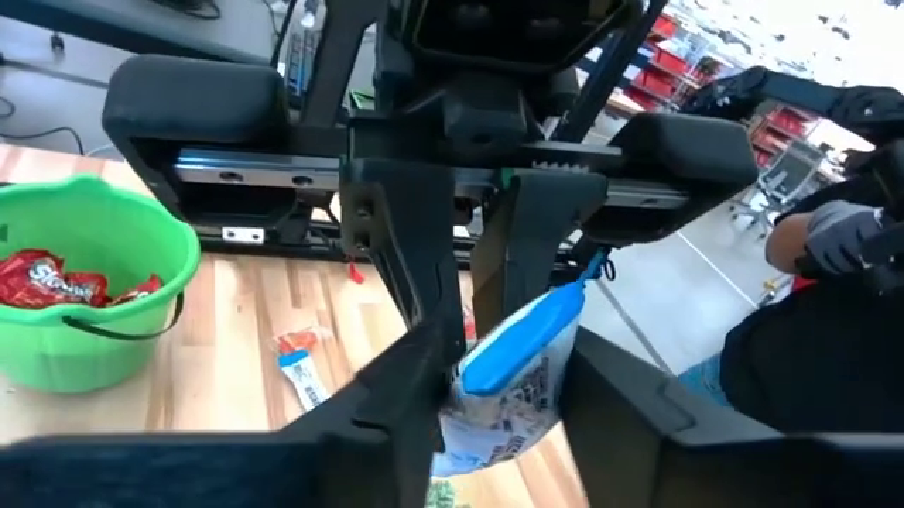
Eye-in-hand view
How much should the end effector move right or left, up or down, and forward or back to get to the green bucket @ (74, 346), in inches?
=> left by 11.6, down by 4.8 and forward by 7.7
